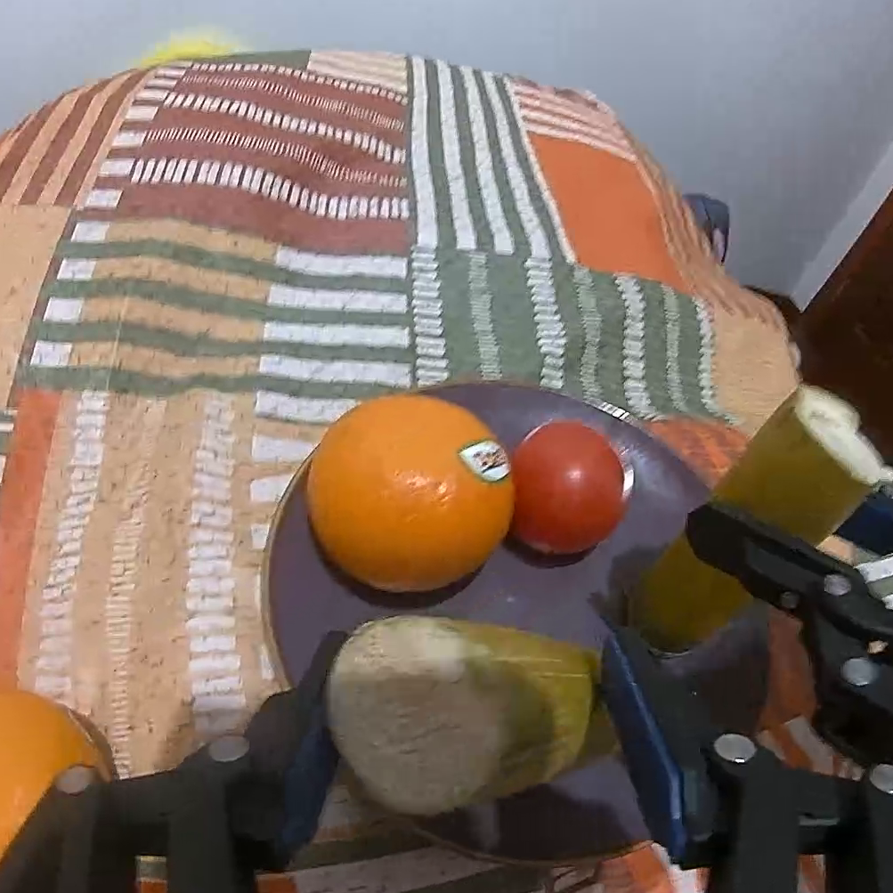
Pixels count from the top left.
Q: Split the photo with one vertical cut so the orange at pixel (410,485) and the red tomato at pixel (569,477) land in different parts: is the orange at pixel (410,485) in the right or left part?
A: Left.
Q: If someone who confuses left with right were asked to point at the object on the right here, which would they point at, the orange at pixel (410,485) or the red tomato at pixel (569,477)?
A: The orange.
